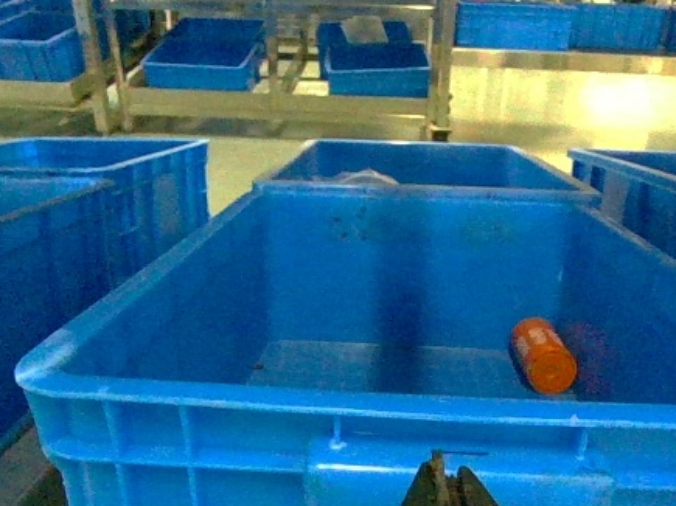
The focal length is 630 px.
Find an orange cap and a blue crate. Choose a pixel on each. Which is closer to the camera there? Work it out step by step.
Orange cap: pixel (549, 362), depth ≈ 55.4 cm
Blue crate: pixel (241, 412), depth ≈ 21.2 cm
Compare the depths: 21.2 < 55.4
Answer: blue crate
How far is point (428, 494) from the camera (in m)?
0.089
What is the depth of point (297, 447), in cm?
21.8
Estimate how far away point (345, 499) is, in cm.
21.0
